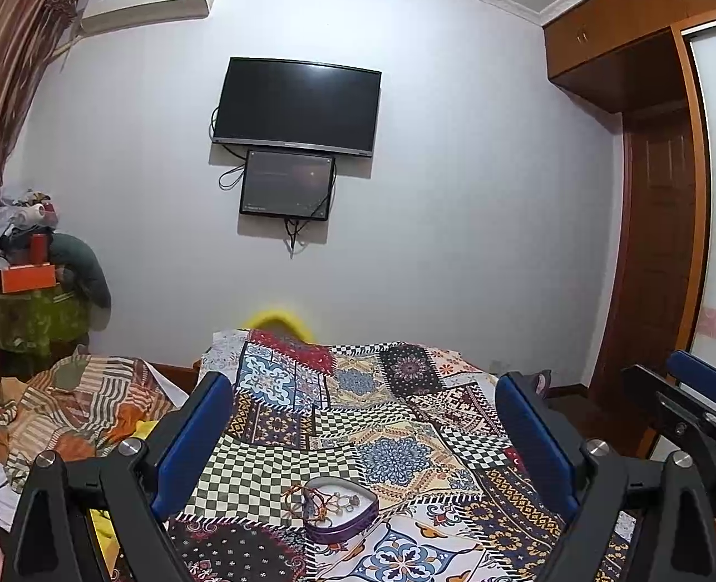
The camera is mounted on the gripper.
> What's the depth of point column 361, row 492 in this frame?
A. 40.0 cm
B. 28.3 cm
A
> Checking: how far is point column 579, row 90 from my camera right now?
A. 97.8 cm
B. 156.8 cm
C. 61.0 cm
B
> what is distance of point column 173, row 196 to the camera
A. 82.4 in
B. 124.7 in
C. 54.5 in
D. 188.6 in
C
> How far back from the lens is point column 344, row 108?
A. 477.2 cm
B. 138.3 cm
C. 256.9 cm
B
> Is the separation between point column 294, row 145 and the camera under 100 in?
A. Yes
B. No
A
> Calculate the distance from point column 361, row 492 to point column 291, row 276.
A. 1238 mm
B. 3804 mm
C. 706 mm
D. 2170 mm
A
